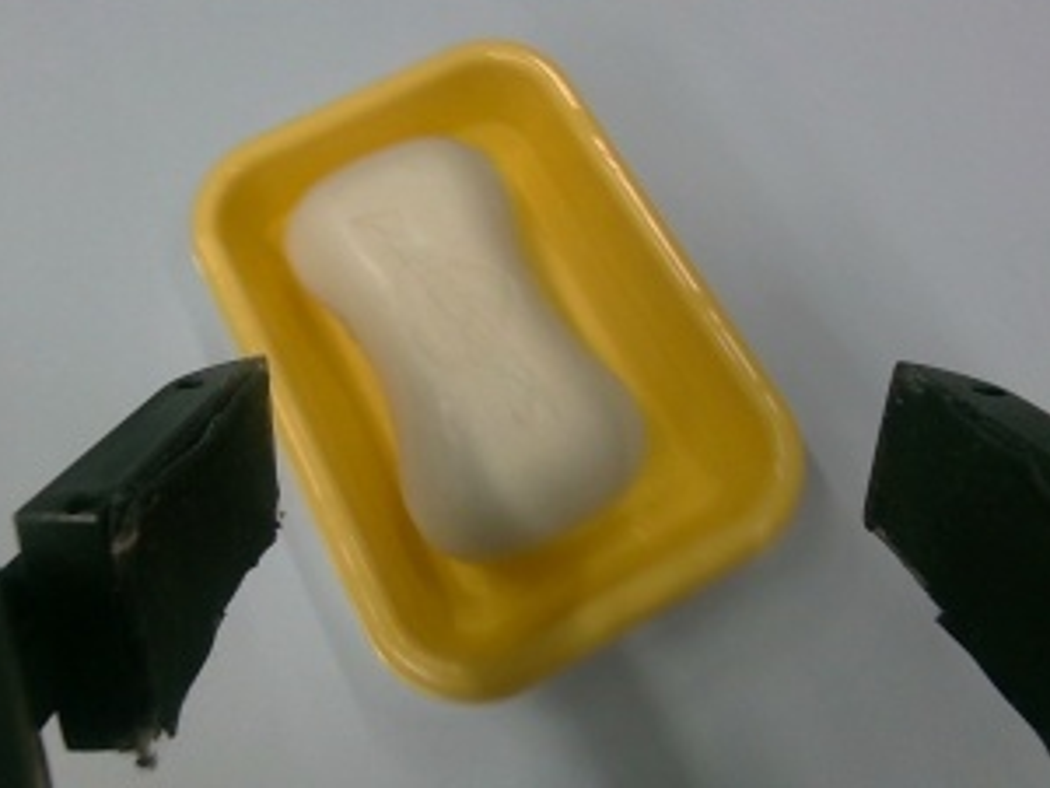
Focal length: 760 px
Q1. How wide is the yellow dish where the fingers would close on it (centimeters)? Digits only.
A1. 9.0

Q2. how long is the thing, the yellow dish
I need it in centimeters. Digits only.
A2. 12.8

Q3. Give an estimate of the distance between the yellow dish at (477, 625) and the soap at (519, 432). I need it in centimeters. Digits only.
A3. 4.0

